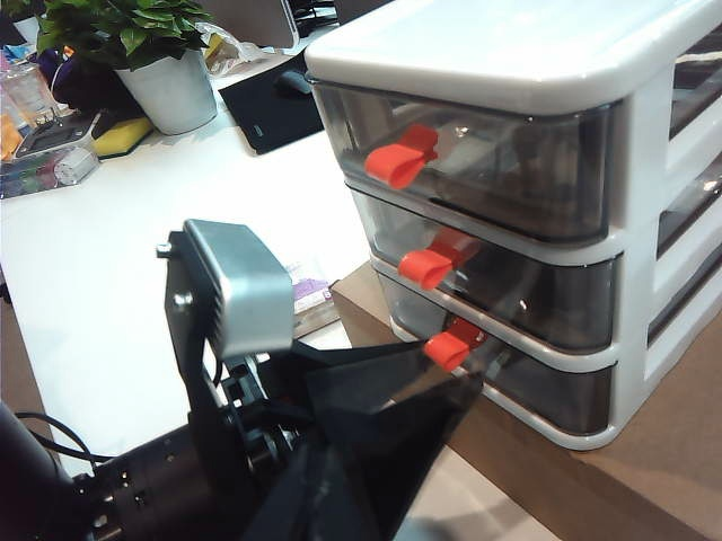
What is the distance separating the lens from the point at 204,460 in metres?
0.181

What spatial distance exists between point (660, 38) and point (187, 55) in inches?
35.74

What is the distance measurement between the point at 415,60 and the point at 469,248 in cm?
7.1

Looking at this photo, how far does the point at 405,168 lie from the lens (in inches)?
7.04

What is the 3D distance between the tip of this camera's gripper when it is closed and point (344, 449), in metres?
0.088

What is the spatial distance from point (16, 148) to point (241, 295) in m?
1.224

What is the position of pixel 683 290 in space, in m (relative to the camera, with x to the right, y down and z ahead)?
(0.147, 0.010, 0.241)

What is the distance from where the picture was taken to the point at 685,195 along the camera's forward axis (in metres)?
0.208

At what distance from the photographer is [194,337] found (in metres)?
0.147

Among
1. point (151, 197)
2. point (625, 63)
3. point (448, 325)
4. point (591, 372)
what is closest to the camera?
point (625, 63)

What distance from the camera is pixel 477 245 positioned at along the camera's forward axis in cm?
19.0

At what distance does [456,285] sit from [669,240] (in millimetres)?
84

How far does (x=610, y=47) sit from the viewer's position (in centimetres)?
13.0

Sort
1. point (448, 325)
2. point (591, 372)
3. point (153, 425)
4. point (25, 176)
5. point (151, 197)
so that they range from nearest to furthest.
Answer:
point (591, 372) < point (448, 325) < point (153, 425) < point (151, 197) < point (25, 176)

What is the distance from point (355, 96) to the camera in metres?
0.195

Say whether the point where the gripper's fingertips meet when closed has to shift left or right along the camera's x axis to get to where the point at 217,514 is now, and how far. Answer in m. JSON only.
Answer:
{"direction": "left", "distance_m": 0.042}

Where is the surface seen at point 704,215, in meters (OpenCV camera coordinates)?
(0.137, -0.022, 0.209)

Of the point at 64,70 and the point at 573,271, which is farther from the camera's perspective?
the point at 64,70

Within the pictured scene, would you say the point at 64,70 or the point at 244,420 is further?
the point at 64,70

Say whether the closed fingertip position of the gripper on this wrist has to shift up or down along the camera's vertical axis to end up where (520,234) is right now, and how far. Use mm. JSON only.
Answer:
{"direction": "up", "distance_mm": 48}

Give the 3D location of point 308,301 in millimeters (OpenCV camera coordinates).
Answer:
(-50, 28, 434)

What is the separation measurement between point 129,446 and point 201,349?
12.21 inches

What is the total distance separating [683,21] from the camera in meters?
0.132

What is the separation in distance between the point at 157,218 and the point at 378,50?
604 millimetres

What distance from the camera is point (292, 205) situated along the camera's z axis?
641 millimetres

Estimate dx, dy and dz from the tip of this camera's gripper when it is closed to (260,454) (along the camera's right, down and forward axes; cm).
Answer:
(-3.0, 3.0, 8.9)

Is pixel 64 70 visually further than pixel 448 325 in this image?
Yes
